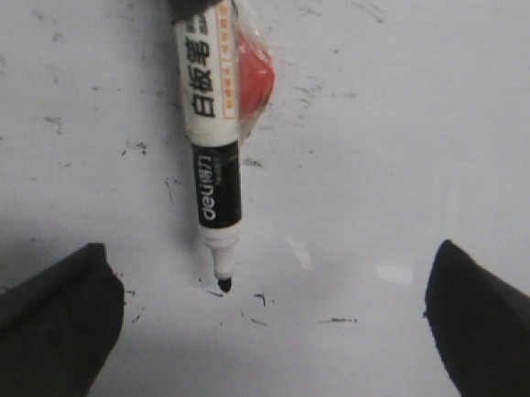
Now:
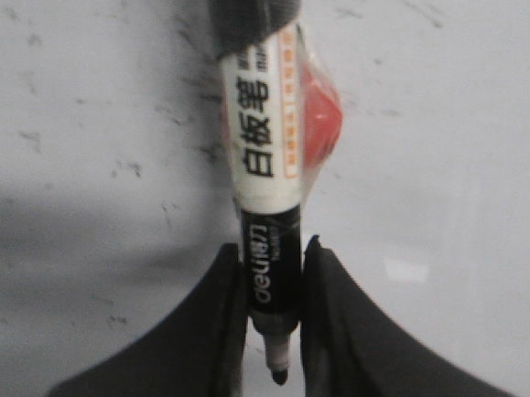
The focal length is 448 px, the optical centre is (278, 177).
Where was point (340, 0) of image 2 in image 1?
[303, 1]
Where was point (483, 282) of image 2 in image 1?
[441, 244]
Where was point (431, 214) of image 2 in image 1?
[390, 182]
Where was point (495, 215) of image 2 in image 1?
[445, 182]
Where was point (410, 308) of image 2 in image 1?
[379, 270]
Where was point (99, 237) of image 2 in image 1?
[109, 207]
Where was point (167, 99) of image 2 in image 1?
[165, 85]
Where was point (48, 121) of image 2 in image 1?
[68, 105]
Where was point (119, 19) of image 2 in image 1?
[126, 20]
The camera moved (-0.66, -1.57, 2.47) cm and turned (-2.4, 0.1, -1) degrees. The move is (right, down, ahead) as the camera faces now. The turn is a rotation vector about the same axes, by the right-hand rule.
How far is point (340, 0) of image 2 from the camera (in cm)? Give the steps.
In image 1: (303, 1)
Lens distortion: small
With the camera's turn undone = (303, 1) rotated by (2.4, -0.1, 1) degrees = (306, -21)
Parallax in x = 306 − 340 = -34 px
Pixels from centre = 306 − 278 = 28 px
Depth = (focal length × move right − pixels from centre × move ahead) / parallax = (448 × (-0.66) − 28 × 2.47) / (-34) = (-295.68 − 69.16) / (-34) = -364.84 / (-34) = 10.7 cm
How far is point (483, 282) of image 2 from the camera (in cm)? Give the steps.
In image 1: (441, 244)
Lens distortion: small
With the camera's turn undone = (441, 244) rotated by (2.4, -0.1, 1) degrees = (438, 228)
Parallax in y = 228 − 282 = -54 px
Pixels from centre = 228 − 177 = 51 px
Depth = (focal length × move down − pixels from centre × move ahead) / parallax = (448 × (-1.57) − 51 × 2.47) / (-54) = (-703.36 − 125.97) / (-54) = -829.33 / (-54) = 15.4 cm
